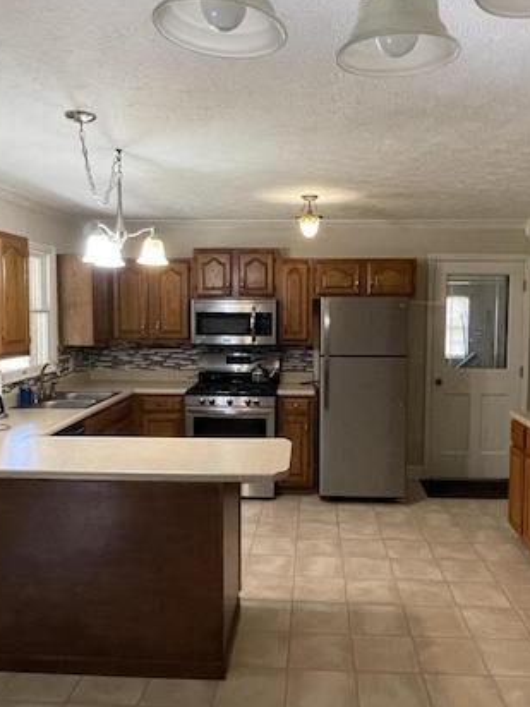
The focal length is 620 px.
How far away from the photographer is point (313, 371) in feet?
18.1

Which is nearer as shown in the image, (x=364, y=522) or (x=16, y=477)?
(x=16, y=477)

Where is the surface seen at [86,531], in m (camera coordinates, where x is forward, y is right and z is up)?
(2.64, -0.75, -0.75)

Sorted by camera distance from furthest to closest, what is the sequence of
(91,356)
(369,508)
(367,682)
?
(91,356)
(369,508)
(367,682)

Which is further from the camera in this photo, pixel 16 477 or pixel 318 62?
pixel 16 477

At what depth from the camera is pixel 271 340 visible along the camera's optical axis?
5250 millimetres

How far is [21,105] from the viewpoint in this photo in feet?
7.60

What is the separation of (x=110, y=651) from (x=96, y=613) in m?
0.17

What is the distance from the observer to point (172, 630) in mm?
2630

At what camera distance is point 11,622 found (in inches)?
106

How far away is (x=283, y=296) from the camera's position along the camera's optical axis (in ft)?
17.4

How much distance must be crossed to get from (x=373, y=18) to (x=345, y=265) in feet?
14.1

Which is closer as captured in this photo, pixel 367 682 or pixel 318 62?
pixel 318 62

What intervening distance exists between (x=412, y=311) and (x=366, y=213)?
3.33ft

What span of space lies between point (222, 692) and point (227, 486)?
32.4 inches

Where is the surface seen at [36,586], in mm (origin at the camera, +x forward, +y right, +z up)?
(2677, -968, -990)

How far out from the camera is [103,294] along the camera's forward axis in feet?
17.5

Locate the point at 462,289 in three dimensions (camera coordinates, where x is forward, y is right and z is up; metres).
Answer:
(5.46, 1.74, 0.57)

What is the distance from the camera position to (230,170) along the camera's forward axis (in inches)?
137

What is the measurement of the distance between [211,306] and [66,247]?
1272 mm

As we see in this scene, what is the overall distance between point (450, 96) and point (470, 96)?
71mm

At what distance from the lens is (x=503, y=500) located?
4.95m

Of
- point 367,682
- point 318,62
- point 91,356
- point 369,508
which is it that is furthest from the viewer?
point 91,356
